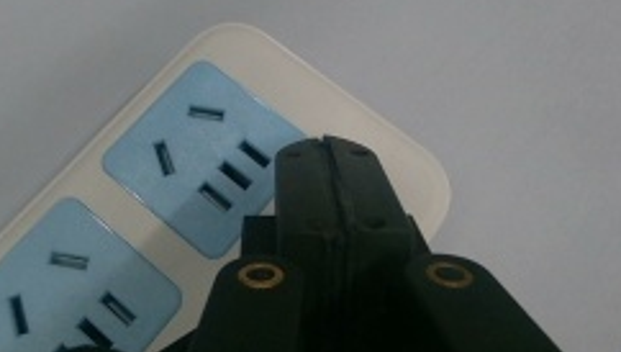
- the spot at pixel (178, 278) camera distance: 11.1 cm
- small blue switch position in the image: no small blue switch in this image
- pixel of the cream power strip: (309, 93)
